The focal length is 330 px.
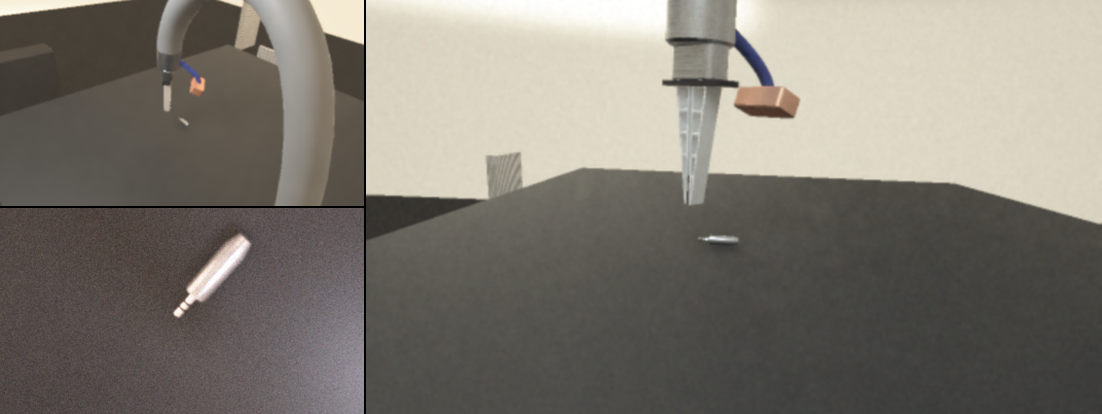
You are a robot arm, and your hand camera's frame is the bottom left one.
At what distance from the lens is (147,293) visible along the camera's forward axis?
167mm

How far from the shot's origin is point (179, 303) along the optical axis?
164mm

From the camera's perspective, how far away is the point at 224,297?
15.6 centimetres

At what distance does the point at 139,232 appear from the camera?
0.524 feet

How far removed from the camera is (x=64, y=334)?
18.5 cm

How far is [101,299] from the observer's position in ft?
0.57

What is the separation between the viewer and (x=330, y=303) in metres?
0.14

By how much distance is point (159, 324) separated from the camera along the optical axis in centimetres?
17.0
